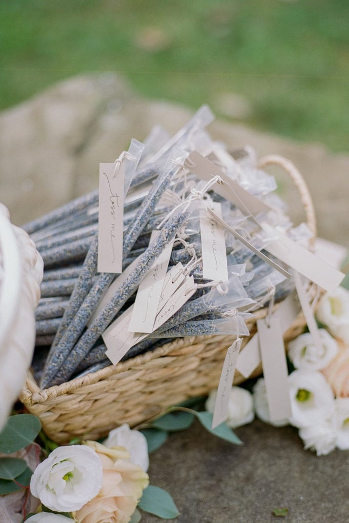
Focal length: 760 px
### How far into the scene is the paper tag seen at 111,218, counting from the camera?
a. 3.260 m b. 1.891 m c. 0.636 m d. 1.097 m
c.

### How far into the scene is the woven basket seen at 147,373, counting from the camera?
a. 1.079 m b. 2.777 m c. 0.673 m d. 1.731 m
c.

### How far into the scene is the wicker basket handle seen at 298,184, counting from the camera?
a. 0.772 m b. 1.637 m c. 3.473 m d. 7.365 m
a.

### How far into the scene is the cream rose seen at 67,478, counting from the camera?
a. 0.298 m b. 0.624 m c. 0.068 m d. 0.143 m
b.

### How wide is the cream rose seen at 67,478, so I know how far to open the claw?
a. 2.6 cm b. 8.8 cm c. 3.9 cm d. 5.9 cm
d.

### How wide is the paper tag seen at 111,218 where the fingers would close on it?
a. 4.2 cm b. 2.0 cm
b.

